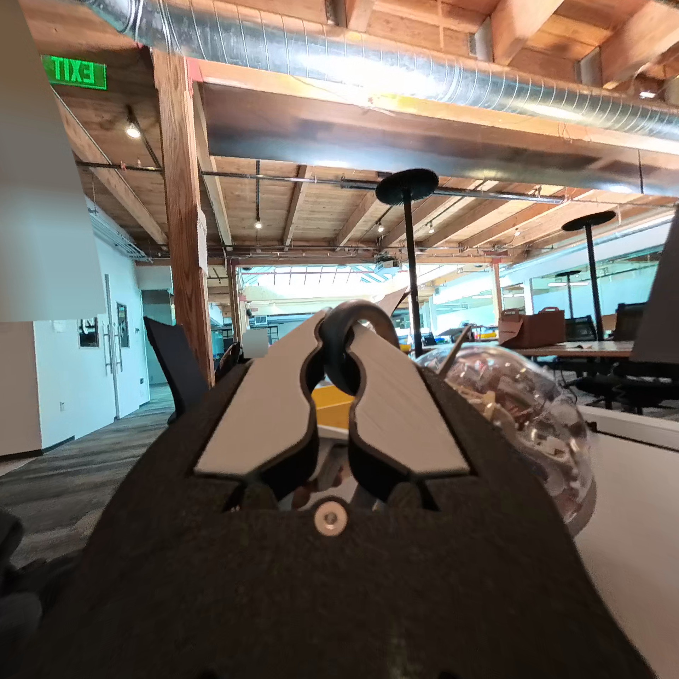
Estimate depth: the globe @ (514,422).
A) 0.4 feet
B) 0.7 feet
B
How far into the scene is the spot at (593,280), counting from the camera?
A) 9.1 feet
B) 5.3 feet
A
In this picture, how far from the camera is the spot at (599,401)?
A) 7.4 feet
B) 13.6 feet
A
If you stretched a string from the globe @ (514,422) straight to the spot at (564,166), how long would it be?
A) 13.6 feet
B) 25.2 feet
A
Is the spot at (26,448) or is the spot at (448,660) the farther one from the camera?
A) the spot at (448,660)
B) the spot at (26,448)
B
depth from camera for the spot at (564,166)
A) 6.4 feet
B) 10.1 feet
B
please estimate depth for the spot at (628,611)
A) 1.1 feet
B) 0.7 feet
B
Report the point-to-point distance between the spot at (628,611) and the spot at (411,94).
A) 6.1 feet
B) 8.9 feet
B
